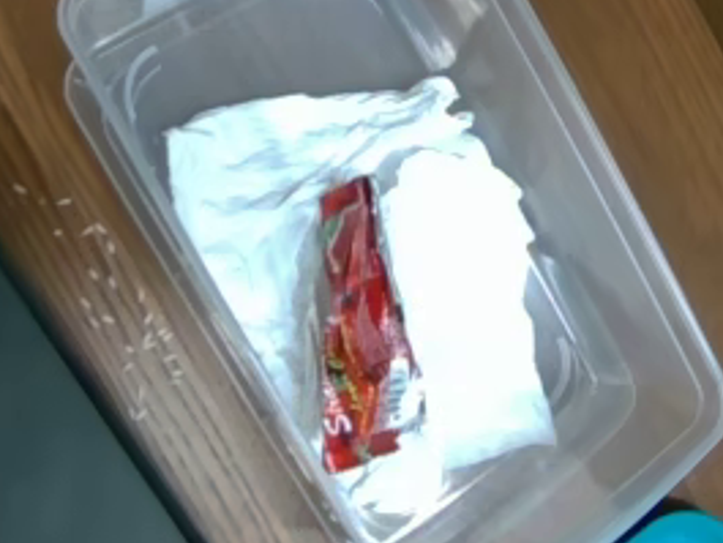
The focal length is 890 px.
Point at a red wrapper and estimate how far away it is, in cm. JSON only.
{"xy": [369, 358], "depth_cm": 41.5}
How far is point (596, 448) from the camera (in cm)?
49.4
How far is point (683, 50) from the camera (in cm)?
55.4
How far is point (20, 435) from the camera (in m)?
0.405
